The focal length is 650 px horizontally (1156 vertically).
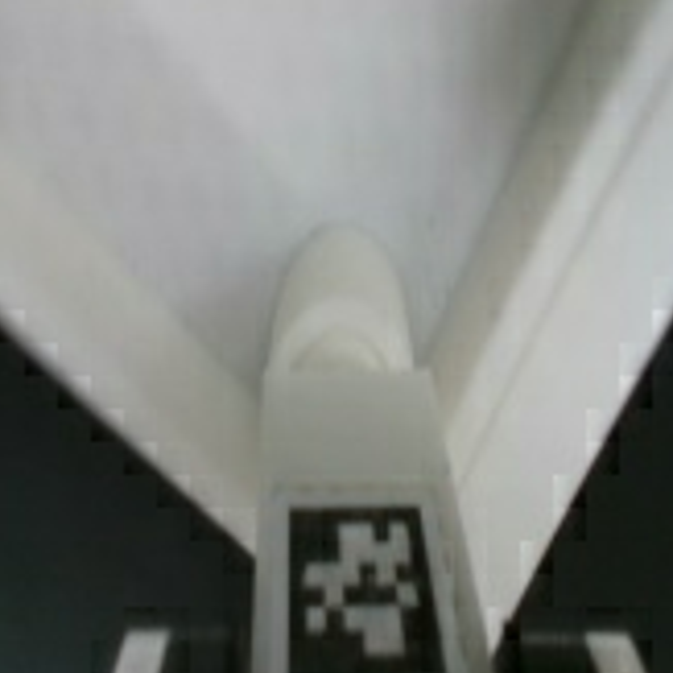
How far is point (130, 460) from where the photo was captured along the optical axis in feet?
0.569

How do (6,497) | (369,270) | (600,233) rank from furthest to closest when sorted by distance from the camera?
(6,497) > (369,270) > (600,233)

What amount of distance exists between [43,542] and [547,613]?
140 millimetres

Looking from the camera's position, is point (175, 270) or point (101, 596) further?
point (101, 596)

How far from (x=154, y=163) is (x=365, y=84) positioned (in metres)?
0.051

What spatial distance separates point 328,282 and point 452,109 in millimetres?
37

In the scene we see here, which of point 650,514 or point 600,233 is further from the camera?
point 650,514

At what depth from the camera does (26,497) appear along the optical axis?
176 mm

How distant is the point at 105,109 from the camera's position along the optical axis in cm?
15.1

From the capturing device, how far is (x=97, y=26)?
5.78 inches

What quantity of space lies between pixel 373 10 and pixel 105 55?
0.061 m

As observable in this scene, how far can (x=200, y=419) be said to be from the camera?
14.7 cm

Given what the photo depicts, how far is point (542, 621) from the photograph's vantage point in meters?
0.185

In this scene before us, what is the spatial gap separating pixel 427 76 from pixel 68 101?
83 millimetres

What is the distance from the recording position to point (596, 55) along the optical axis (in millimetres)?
134

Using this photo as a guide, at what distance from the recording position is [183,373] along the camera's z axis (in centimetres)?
15.2

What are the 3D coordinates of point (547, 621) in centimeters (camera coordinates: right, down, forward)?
(5.9, 4.5, 18.5)

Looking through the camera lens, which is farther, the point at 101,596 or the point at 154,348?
the point at 101,596

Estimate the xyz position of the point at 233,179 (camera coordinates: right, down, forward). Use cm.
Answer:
(-2.5, -2.1, 15.5)

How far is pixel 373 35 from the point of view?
0.147 m

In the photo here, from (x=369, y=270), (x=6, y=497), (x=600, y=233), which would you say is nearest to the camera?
(x=600, y=233)

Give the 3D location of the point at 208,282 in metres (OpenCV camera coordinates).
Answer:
(-0.032, -0.007, 0.161)

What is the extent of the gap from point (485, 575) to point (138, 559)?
95mm
